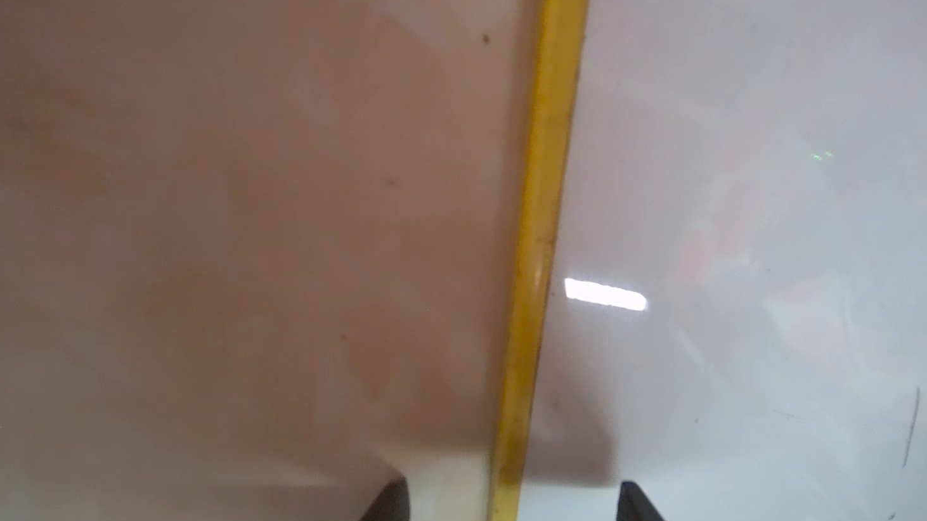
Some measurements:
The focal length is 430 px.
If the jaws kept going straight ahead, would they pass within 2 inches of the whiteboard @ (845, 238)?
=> no
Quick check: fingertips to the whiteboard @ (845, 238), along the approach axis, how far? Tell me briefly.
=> Approximately 0.7 inches.
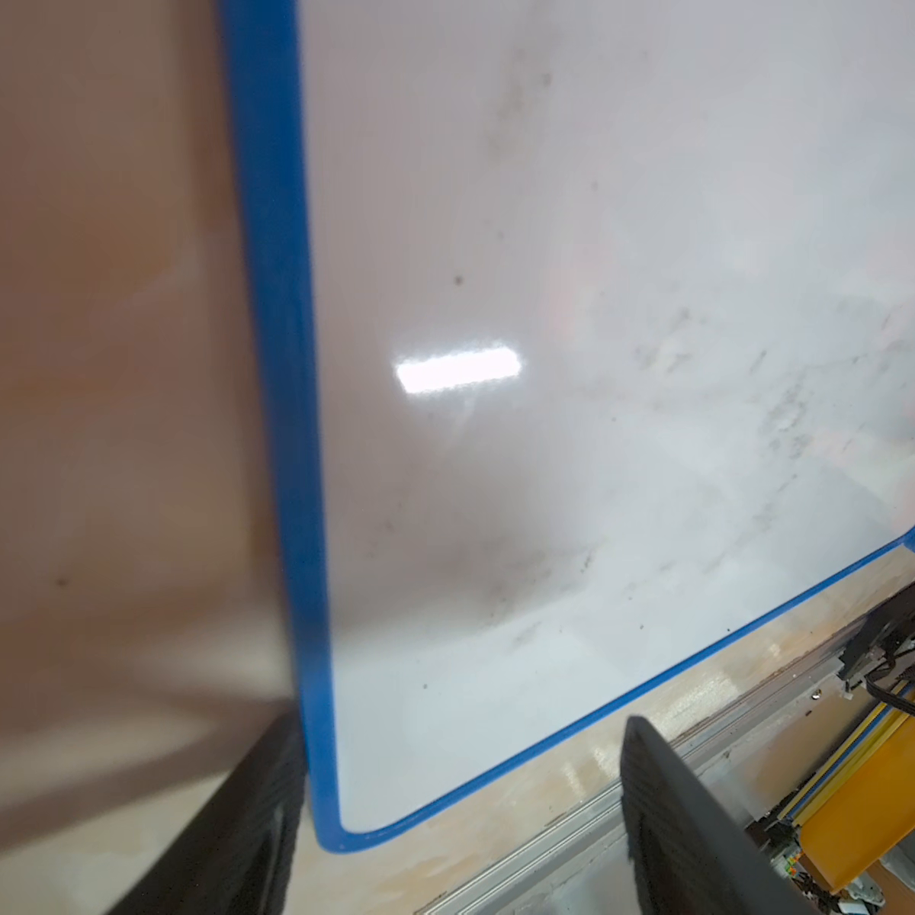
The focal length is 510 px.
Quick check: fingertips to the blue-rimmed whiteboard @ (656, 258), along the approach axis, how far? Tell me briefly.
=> Approximately 0.6 inches.
